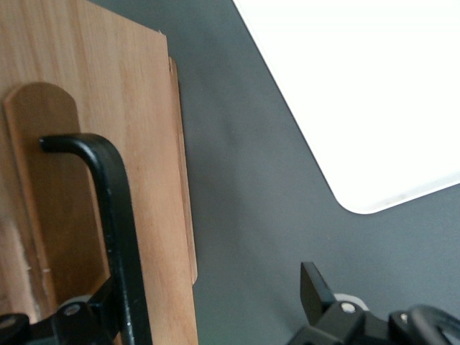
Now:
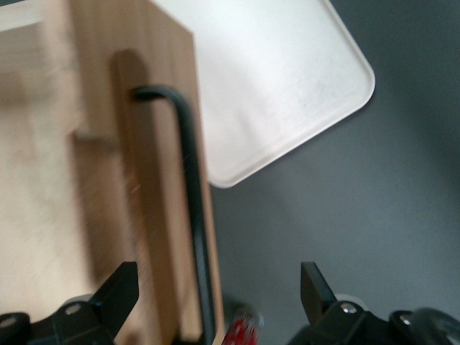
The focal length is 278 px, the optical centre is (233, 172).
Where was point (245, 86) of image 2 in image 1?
[412, 87]
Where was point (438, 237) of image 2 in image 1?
out of view
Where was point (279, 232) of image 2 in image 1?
[421, 273]
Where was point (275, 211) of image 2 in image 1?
[421, 248]
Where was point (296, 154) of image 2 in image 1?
out of view
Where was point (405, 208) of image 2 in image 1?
out of view
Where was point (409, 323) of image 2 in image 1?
on the gripper
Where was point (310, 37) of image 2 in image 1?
out of view
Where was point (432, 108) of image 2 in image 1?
out of view
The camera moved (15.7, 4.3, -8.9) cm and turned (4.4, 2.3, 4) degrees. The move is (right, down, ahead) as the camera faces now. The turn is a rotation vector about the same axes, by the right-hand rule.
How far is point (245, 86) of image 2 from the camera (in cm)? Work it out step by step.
Same point in image 1: (412, 87)
Lens distortion: small
With the camera's turn undone = (412, 87) rotated by (-4.4, -2.3, -4) degrees = (388, 100)
Disparity in x = 388 - 245 = 143 px
Pixels from centre = 388 - 233 = 155 px
Depth = (focal length · move right - pixels from centre · move ahead) / disparity = (278 · 15.7 - 155 · (-8.9)) / 143 = (4364.6 - (-1379.5)) / 143 = 5744.1 / 143 = 40.2 cm
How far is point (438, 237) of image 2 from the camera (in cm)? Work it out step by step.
Same point in image 1: out of view, so can't triangulate
Estimated depth ≈ 36.3 cm
